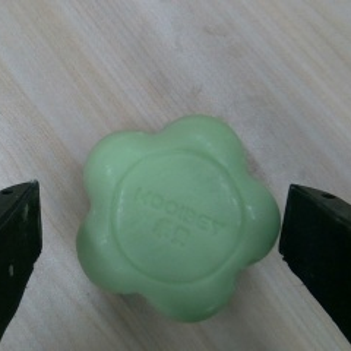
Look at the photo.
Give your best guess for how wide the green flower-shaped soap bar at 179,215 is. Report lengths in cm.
6.2cm

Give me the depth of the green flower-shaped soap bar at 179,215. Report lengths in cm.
9.3cm

